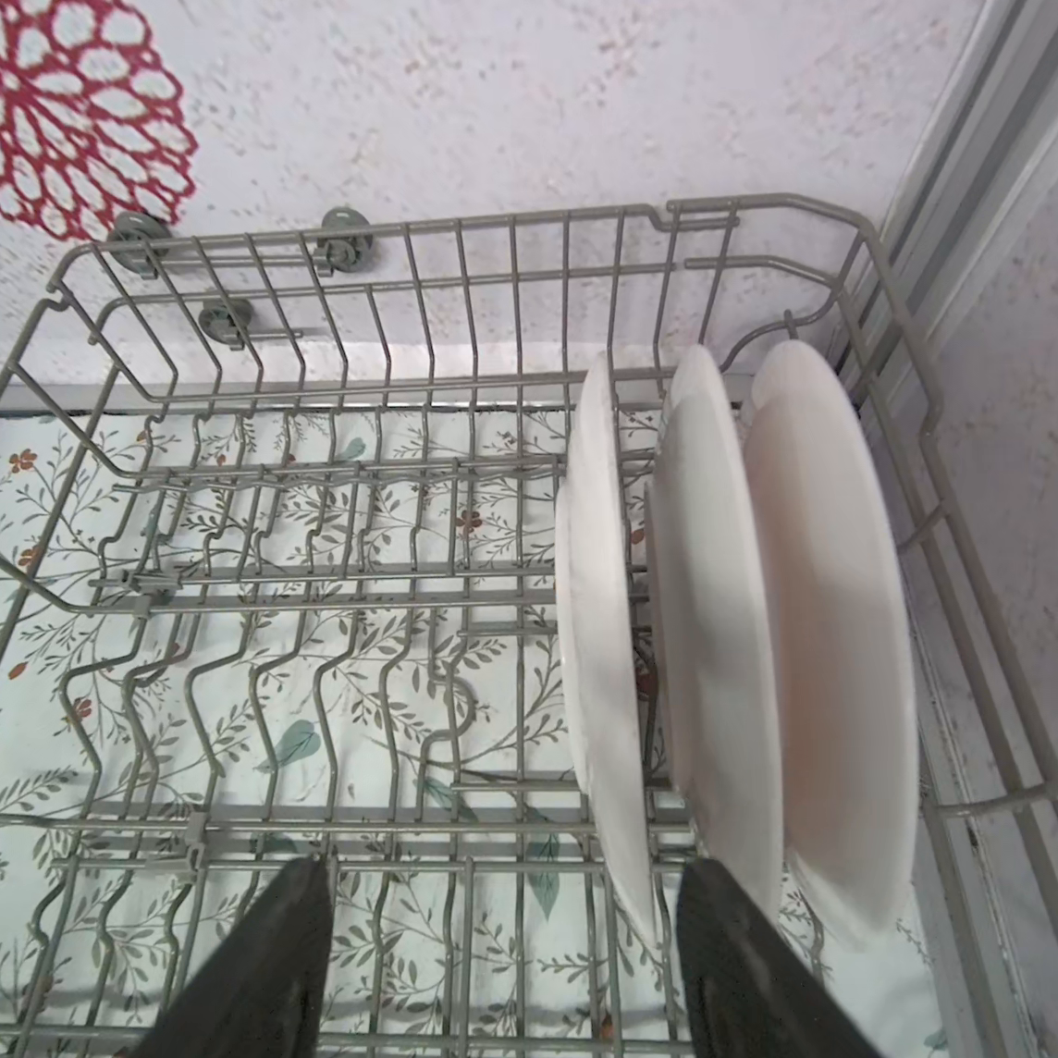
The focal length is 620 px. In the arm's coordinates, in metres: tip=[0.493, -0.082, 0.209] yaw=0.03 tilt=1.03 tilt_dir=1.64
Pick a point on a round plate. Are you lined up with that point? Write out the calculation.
Round plate: at (809, 464)
Where the gripper would land if lowered vertically: (533, 933)
Offset right in the picture: about 0.076 m
Offset up in the picture: about 0.088 m
Picture right, in the arm's axes = (cos(yaw), sin(yaw)) = (cos(0.03), sin(0.03)) = (1.000, 0.030)
Picture up, in the arm's axes = (-sin(yaw), cos(yaw)) = (-0.030, 1.000)
Move = offset right * picture right + offset up * picture up = 0.076 * (1.000, 0.030) + 0.088 * (-0.030, 1.000) = (0.073, 0.090) m
Goal = tip + move = (0.493, -0.082) + (0.073, 0.090) = (0.566, 0.008) m
Length of the move = sqrt(0.073^2 + 0.090^2) = 0.116 m
Lined up (within 0.02 m)? 0.116 >= 0.02, so no
